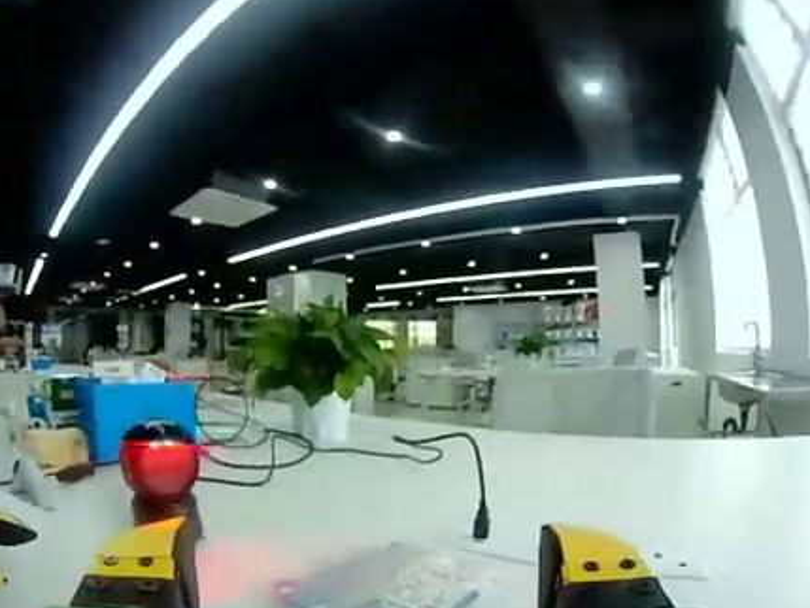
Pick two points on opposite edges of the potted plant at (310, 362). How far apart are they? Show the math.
True span ≈ 25.7 cm
Opposite edges: (254, 327), (354, 391)
Apparent span = √((354 - 254)² + (391 - 327)²) = 119 px
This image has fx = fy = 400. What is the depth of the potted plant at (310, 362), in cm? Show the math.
Depth = focal length · true span / apparent span = 400 · 25.7 / 119 = 86.4 cm
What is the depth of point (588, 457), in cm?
66.9
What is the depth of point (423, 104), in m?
2.69
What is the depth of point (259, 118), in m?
2.79
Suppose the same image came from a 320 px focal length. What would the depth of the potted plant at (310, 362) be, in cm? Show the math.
Depth = focal length · true span / apparent span = 320 · 25.7 / 119 = 69.1 cm
